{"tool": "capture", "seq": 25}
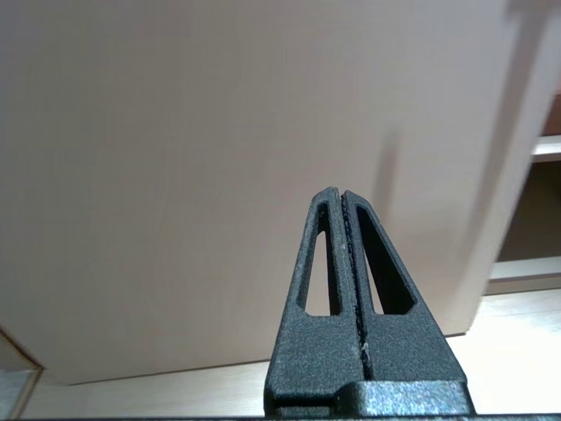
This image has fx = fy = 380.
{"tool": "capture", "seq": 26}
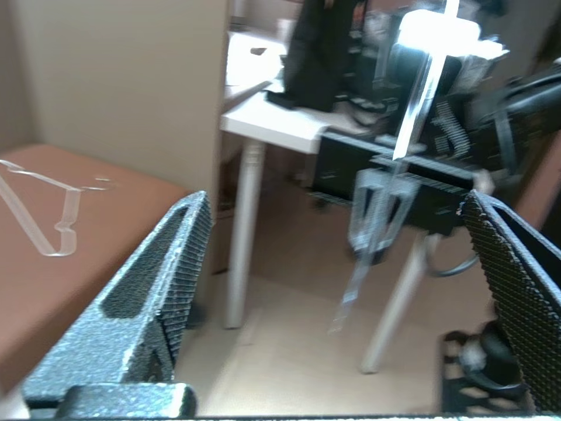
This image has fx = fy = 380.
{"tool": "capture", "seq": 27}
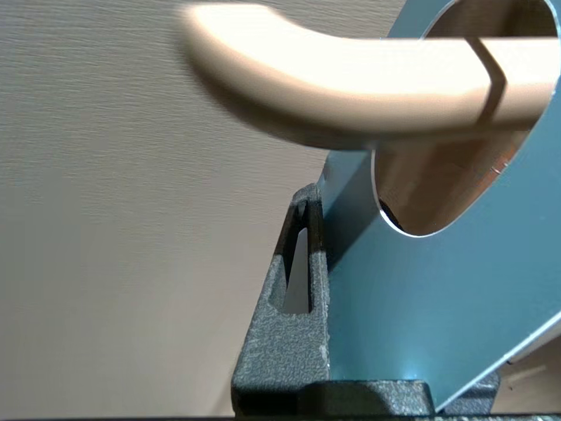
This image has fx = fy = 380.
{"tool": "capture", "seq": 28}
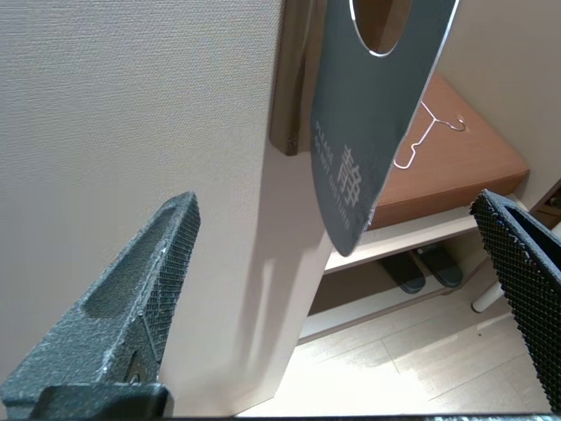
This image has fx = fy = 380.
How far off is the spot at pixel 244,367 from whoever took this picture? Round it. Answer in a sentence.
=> Measured from the camera, the spot at pixel 244,367 is 65cm away.
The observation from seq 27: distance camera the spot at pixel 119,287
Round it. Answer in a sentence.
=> The depth of the spot at pixel 119,287 is 22cm.
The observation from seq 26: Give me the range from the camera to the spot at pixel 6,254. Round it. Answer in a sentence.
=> From where the picture was taken, the spot at pixel 6,254 is about 69cm away.
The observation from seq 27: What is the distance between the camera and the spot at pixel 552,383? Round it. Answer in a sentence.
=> The picture puts the spot at pixel 552,383 at a depth of 106cm.
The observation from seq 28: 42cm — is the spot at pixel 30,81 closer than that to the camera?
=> yes
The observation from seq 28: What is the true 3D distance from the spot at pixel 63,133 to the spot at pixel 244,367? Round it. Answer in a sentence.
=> The spot at pixel 63,133 and the spot at pixel 244,367 sit about 54cm from each other.
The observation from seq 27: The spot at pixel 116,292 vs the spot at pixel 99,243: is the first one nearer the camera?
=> no
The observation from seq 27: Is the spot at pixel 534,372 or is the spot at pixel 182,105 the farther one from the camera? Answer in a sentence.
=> For the spot at pixel 534,372 versus the spot at pixel 182,105, the deeper object is the spot at pixel 534,372.
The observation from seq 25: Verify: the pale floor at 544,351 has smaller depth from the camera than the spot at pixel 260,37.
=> no
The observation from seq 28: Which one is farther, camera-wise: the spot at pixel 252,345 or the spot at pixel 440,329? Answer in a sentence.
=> Of the spot at pixel 252,345 and the spot at pixel 440,329, the more remote from the camera is the spot at pixel 440,329.
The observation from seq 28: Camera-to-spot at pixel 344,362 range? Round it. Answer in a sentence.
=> The distance from the camera to the spot at pixel 344,362 is 103cm.
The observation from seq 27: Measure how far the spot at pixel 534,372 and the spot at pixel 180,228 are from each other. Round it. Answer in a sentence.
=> The straight-line distance between the spot at pixel 534,372 and the spot at pixel 180,228 is 129cm.
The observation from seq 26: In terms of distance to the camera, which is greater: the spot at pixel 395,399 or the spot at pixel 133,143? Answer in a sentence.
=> Ranking the spot at pixel 395,399 and the spot at pixel 133,143 by depth, the farther comes out as the spot at pixel 395,399.
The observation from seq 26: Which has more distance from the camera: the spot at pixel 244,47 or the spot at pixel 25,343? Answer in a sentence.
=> Looking at the spot at pixel 25,343 and the spot at pixel 244,47, the one further back is the spot at pixel 244,47.
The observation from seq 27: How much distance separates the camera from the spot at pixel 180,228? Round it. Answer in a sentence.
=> The depth of the spot at pixel 180,228 is 20cm.
